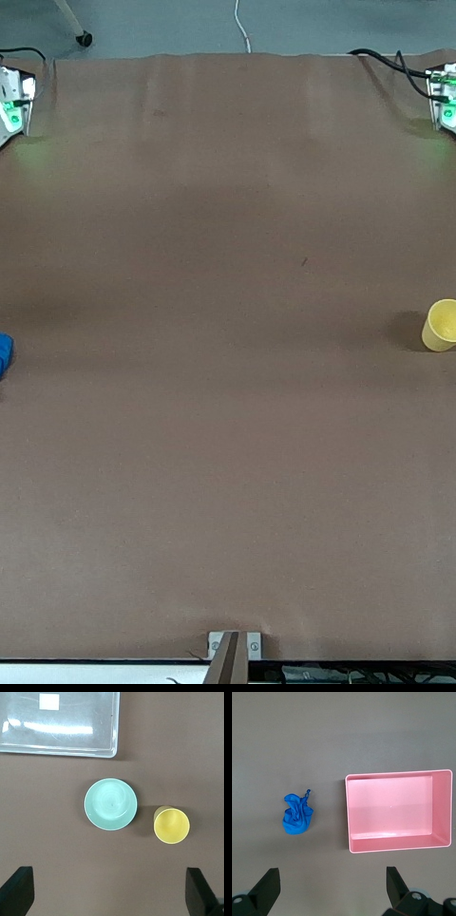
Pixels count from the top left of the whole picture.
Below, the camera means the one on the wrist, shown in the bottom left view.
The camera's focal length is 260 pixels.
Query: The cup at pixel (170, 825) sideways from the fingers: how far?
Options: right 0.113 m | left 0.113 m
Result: right 0.113 m
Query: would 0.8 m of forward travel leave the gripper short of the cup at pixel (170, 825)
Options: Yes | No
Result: No
